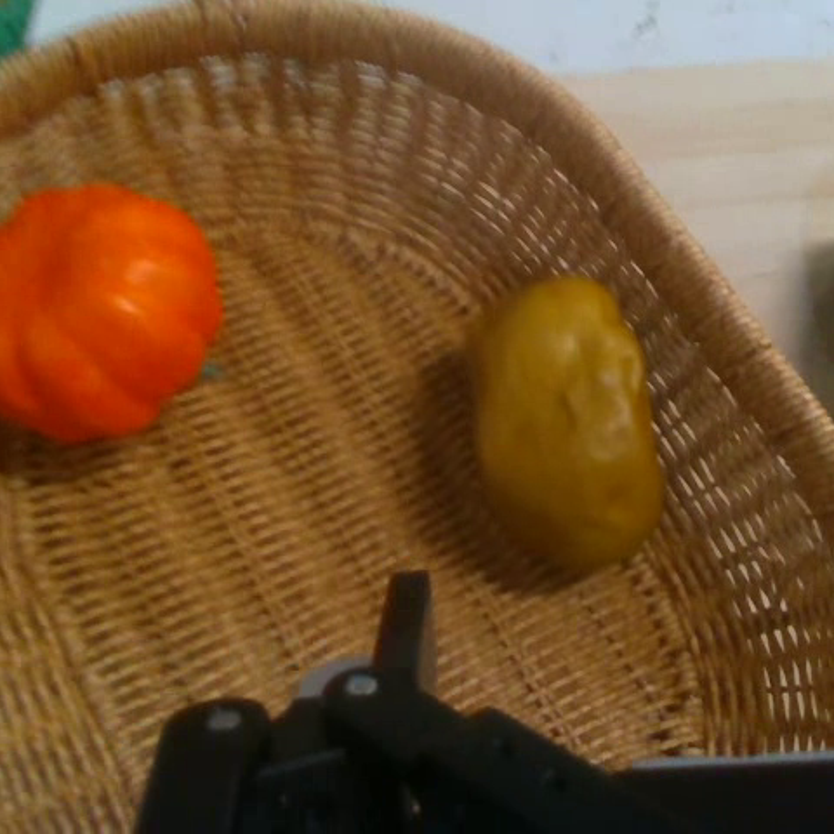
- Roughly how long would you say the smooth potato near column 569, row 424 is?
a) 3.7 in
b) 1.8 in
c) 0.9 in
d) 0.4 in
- a
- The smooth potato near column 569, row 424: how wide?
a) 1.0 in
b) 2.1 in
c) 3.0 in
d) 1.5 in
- b
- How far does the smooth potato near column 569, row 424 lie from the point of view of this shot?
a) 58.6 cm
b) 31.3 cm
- b
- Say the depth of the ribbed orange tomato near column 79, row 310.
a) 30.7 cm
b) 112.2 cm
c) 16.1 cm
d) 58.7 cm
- a
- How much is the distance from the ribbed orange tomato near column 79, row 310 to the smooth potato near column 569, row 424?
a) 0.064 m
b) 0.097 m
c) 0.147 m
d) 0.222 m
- c
